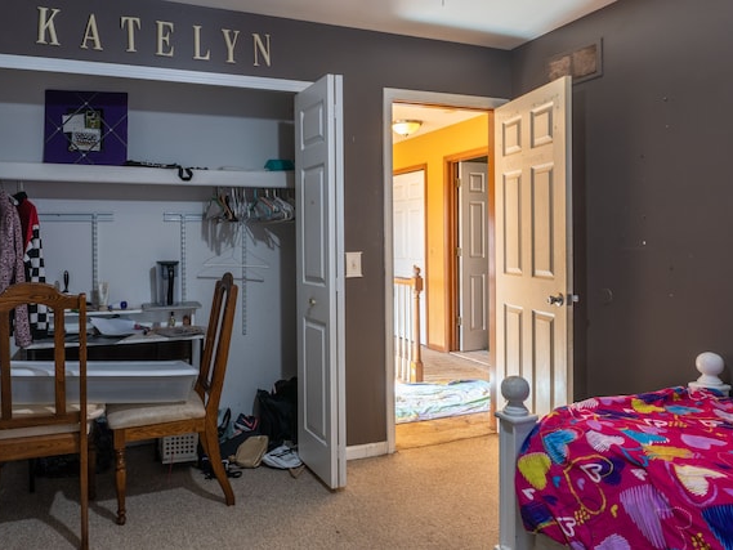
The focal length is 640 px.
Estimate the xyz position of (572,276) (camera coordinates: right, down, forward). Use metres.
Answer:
(1.08, 0.01, 3.36)

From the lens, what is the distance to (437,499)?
302cm

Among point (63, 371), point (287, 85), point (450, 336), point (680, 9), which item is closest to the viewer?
point (63, 371)

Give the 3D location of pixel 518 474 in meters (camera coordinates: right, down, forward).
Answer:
(0.48, 0.63, 2.04)

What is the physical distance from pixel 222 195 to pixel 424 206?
3.69m

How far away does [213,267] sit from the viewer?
12.5 feet

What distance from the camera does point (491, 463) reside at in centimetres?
351

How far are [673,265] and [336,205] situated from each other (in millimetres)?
1584

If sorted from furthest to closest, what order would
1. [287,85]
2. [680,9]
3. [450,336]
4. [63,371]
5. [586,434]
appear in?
[450,336] > [287,85] > [680,9] > [63,371] > [586,434]

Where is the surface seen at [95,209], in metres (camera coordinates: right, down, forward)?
(-1.51, -0.37, 3.55)

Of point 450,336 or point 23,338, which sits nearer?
point 23,338

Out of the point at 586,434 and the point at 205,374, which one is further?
the point at 205,374

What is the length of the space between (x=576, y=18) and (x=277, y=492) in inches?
115

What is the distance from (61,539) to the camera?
2595 millimetres

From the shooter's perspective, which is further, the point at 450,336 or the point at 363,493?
the point at 450,336

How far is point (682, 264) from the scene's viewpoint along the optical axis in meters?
2.94

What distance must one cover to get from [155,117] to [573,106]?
2.35 m

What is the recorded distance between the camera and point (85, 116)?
3.39m

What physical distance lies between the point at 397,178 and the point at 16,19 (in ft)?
16.8

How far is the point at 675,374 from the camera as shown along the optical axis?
9.83ft

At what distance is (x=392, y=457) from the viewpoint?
3622 millimetres

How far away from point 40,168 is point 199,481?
5.75ft

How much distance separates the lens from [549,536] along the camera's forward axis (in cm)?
193
